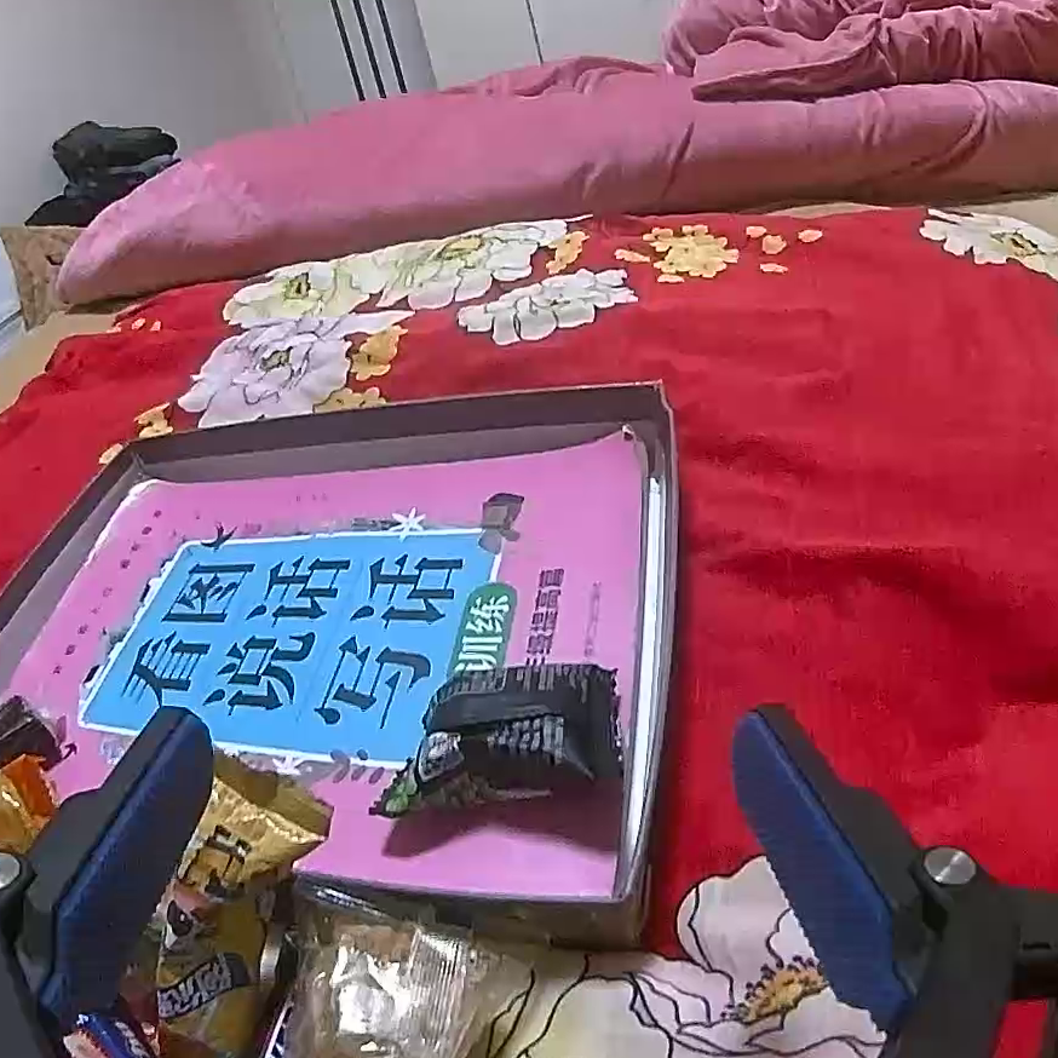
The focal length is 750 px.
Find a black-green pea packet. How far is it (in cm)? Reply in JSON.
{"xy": [523, 736], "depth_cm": 19.2}
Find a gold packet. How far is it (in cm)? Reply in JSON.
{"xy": [233, 857], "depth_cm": 14.8}
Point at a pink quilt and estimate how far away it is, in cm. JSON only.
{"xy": [850, 76], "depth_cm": 55.7}
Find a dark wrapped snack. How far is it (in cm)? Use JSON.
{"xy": [15, 736], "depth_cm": 24.3}
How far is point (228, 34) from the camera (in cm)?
266.9
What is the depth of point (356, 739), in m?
0.239
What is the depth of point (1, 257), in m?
1.452
